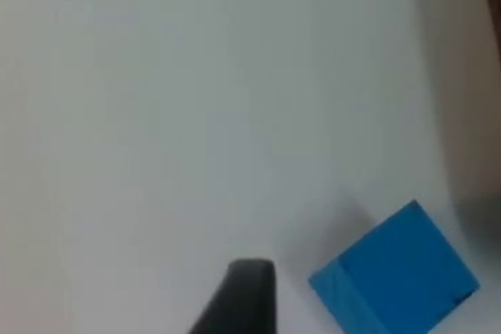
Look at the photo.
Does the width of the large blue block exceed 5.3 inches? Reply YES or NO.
NO
